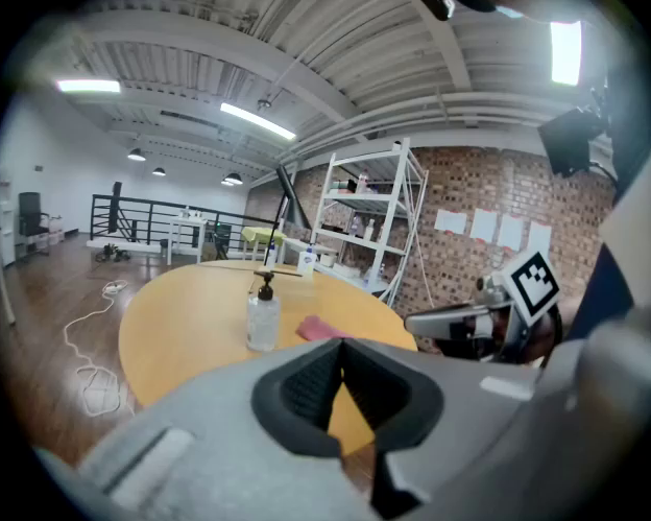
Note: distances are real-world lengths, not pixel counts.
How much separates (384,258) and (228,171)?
582.4 centimetres

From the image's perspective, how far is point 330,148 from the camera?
2.831 m

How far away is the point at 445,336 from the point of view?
0.430 ft

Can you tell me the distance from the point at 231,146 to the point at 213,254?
3135mm

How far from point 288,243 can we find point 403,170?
196.8 cm

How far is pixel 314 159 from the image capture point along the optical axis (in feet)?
10.601

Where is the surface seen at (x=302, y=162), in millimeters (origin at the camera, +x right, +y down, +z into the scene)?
(-619, -2488, 3601)

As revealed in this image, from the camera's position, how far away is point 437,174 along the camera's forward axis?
1.337 metres

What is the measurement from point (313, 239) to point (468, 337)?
1.878 metres

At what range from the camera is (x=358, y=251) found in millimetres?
2147

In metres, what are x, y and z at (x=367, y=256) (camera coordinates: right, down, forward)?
(0.559, -0.056, 2.024)

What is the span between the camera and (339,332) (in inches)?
16.11

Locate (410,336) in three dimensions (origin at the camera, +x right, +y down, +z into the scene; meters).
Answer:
(0.286, 0.260, 0.458)

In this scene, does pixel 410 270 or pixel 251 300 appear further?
pixel 410 270

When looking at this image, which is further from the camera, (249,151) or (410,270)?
(249,151)

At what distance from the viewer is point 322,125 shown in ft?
7.565

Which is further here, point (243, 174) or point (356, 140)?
point (243, 174)

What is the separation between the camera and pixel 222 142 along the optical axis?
3.166 meters

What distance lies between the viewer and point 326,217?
2734 millimetres

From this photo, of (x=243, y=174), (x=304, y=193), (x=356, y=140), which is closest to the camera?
(x=356, y=140)

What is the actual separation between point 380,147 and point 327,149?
141.2 centimetres

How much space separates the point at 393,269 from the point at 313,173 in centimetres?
275.7

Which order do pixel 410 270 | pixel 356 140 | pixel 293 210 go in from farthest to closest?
pixel 356 140, pixel 410 270, pixel 293 210
